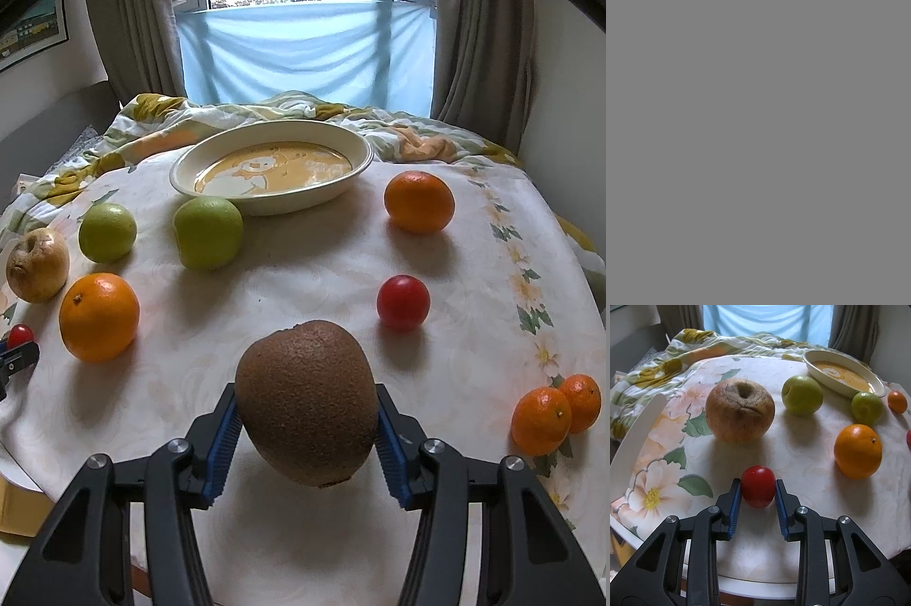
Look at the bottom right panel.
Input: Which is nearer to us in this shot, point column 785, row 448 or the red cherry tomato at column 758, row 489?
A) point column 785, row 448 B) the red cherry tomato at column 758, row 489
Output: B
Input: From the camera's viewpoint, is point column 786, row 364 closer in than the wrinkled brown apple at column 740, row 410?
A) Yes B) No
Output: B
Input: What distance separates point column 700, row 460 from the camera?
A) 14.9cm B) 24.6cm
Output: A
